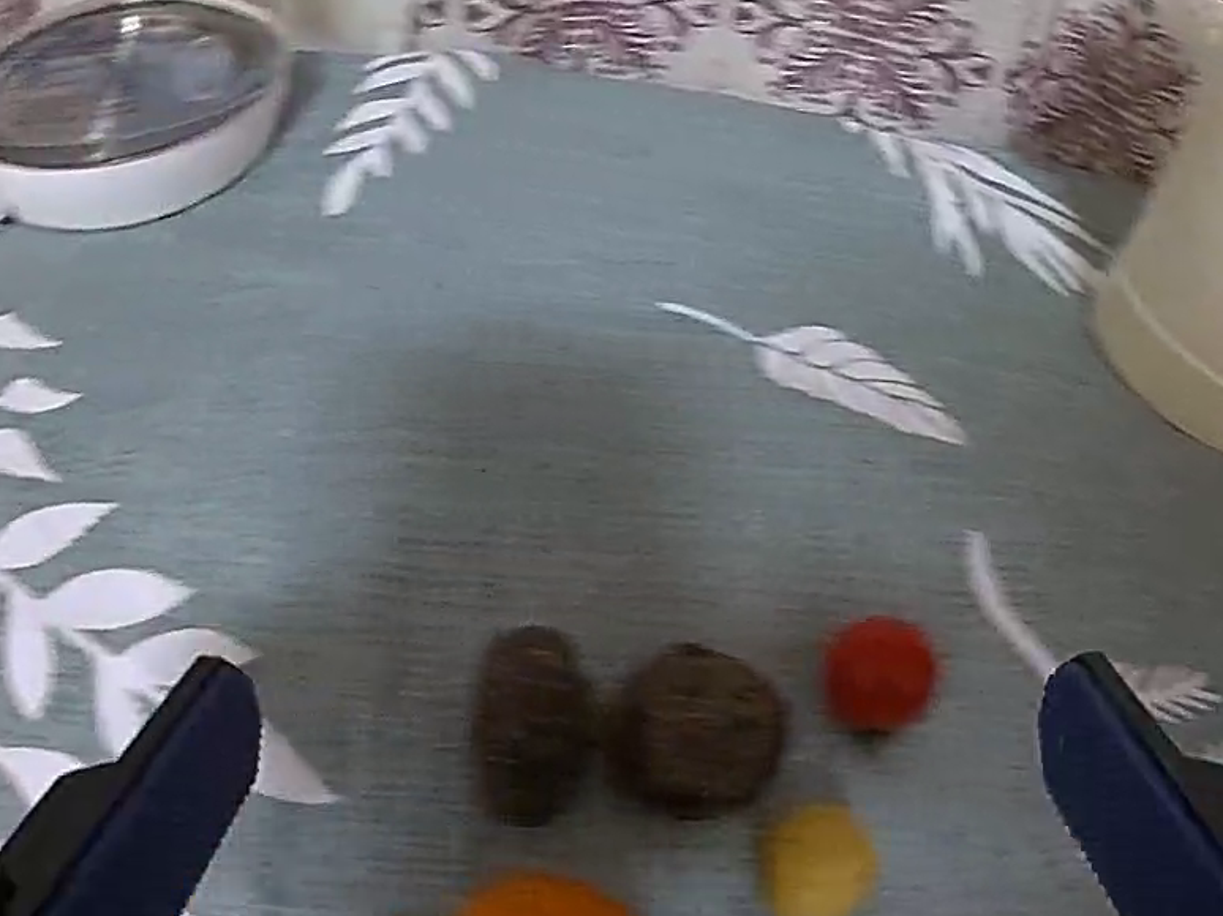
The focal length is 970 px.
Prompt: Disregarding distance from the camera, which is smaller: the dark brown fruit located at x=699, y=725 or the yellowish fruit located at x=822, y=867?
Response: the yellowish fruit

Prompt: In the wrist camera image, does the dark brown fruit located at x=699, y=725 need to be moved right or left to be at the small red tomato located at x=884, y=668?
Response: right

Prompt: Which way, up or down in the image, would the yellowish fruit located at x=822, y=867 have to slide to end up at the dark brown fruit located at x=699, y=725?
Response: up

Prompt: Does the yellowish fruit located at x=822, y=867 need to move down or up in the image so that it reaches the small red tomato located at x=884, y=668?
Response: up

